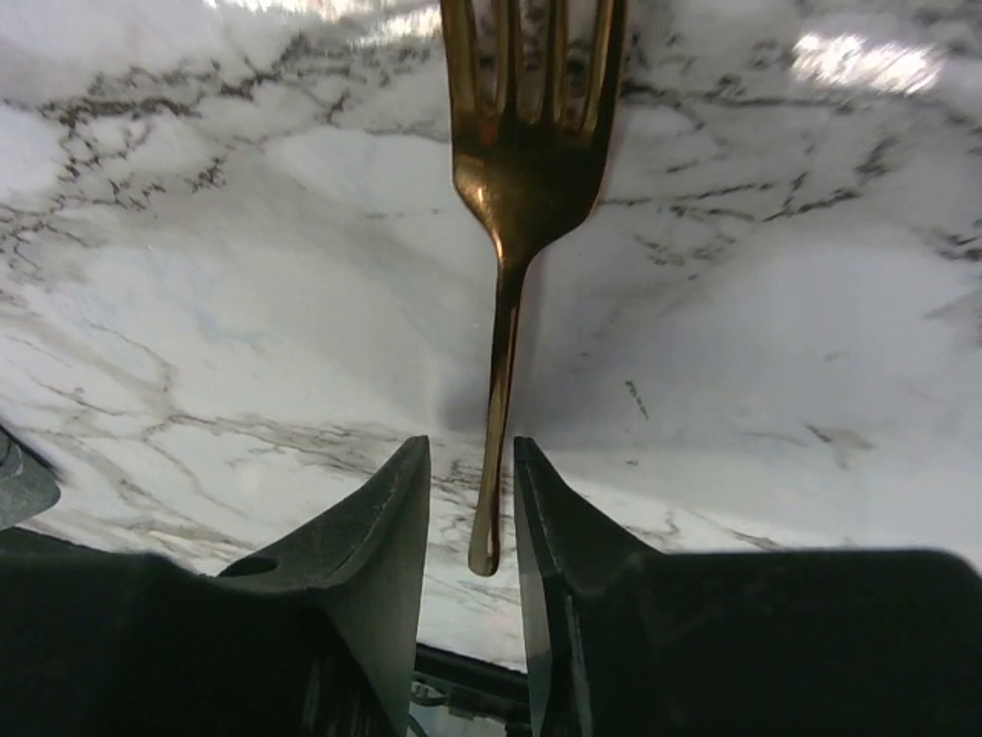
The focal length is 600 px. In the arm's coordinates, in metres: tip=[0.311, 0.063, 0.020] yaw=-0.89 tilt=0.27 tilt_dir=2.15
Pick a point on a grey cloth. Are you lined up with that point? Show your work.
Grey cloth: at (28, 482)
Going straight down, the gripper lands at: (478, 428)
Offset right in the image ≈ -0.199 m
Offset up in the image ≈ -0.095 m
Image right, in the arm's axes = (cos(yaw), sin(yaw)) = (cos(-0.89), sin(-0.89)) = (0.629, -0.777)
Image up, in the arm's axes = (-sin(yaw), cos(yaw)) = (0.777, 0.629)
Move = offset right * image right + offset up * image up = -0.199 * (0.629, -0.777) + (-0.095) * (0.777, 0.629) = (-0.199, 0.095) m
Goal = tip + move = (0.311, 0.063) + (-0.199, 0.095) = (0.112, 0.158) m
Distance to move = sqrt((-0.199)^2 + 0.095^2) = 0.221 m
Lined up (within 0.02 m)? 0.221 >= 0.02, so no
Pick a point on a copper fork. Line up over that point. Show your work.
Copper fork: at (527, 165)
Going straight down, the gripper lands at: (478, 428)
Offset right in the image ≈ 0.012 m
Offset up in the image ≈ 0.078 m
Image right, in the arm's axes = (cos(yaw), sin(yaw)) = (cos(-0.89), sin(-0.89)) = (0.629, -0.777)
Image up, in the arm's axes = (-sin(yaw), cos(yaw)) = (0.777, 0.629)
Move = offset right * image right + offset up * image up = 0.012 * (0.629, -0.777) + 0.078 * (0.777, 0.629) = (0.068, 0.040) m
Goal = tip + move = (0.311, 0.063) + (0.068, 0.040) = (0.379, 0.103) m
Distance to move = sqrt(0.068^2 + 0.040^2) = 0.079 m
Lined up to begin with (within 0.02 m)? 0.079 >= 0.02, so no
